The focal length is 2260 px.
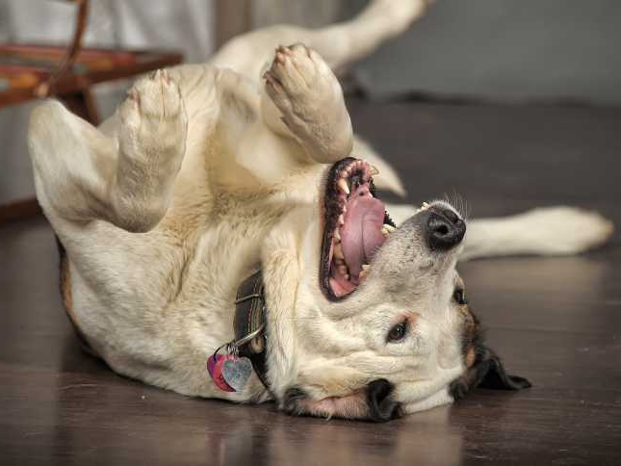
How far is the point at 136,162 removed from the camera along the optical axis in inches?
183

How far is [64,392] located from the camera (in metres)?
5.30

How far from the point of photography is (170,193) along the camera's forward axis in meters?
4.86

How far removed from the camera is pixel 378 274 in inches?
182

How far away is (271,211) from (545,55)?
9032 millimetres

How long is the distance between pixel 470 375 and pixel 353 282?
1.67ft

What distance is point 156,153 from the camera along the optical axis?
4.64 m

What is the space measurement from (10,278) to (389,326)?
2771 millimetres

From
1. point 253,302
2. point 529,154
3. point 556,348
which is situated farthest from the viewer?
point 529,154

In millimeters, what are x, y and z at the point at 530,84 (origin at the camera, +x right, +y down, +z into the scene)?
(1370, -928, 14110)

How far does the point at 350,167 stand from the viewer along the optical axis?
16.4 feet

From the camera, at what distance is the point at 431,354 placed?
4.73 m

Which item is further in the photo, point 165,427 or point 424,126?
point 424,126

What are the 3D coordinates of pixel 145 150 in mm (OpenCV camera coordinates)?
(-336, -168, 4621)

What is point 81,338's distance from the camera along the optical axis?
18.4 feet

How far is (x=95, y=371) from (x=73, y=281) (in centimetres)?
27

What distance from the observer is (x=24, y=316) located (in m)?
6.42

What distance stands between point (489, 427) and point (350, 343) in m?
0.53

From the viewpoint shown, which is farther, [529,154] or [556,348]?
[529,154]

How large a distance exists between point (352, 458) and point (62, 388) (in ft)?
3.46

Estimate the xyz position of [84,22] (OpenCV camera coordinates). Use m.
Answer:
(-0.95, -0.88, 9.48)

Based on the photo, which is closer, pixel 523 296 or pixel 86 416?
pixel 86 416

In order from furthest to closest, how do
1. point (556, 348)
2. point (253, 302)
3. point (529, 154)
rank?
1. point (529, 154)
2. point (556, 348)
3. point (253, 302)
